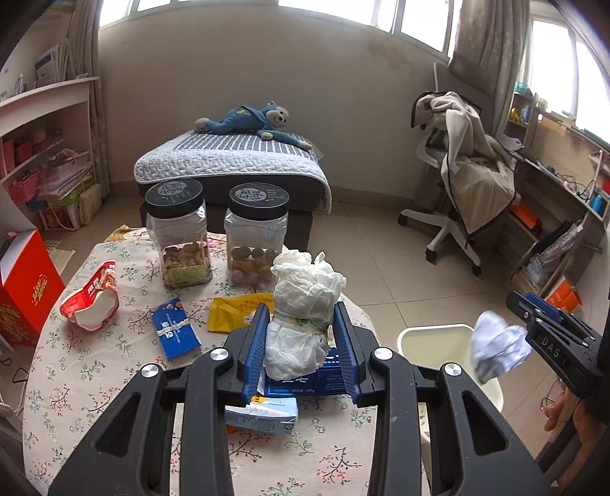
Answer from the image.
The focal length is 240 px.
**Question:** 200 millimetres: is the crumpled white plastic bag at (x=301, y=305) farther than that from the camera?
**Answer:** Nope.

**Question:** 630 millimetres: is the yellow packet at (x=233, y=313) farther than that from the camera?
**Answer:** Nope.

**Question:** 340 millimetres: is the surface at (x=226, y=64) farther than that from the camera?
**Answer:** Yep.

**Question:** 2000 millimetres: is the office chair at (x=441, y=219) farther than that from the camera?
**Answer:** Nope.

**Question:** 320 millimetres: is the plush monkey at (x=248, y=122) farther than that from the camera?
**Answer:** Yep.

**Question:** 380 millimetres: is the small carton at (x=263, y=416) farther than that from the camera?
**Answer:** Nope.

